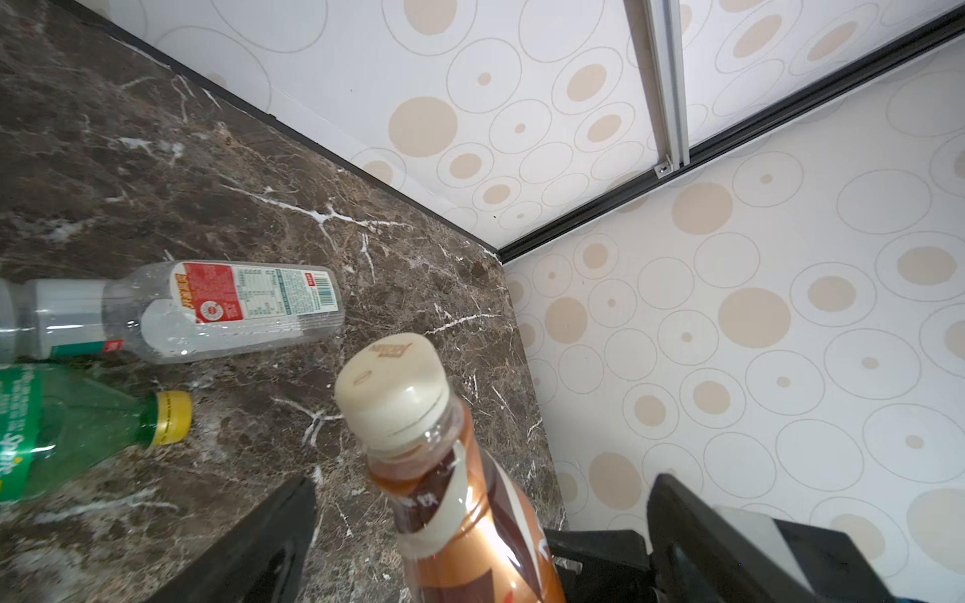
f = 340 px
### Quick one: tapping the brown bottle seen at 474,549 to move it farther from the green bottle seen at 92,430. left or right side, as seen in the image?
Left.

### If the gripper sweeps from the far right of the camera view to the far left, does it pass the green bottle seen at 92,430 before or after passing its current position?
After.

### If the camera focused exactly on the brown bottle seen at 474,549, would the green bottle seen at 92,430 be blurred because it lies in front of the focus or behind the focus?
Behind the focus.

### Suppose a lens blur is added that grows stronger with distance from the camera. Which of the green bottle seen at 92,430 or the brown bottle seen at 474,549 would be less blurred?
The brown bottle.

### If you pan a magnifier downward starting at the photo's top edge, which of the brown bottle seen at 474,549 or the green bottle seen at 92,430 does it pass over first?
The green bottle.

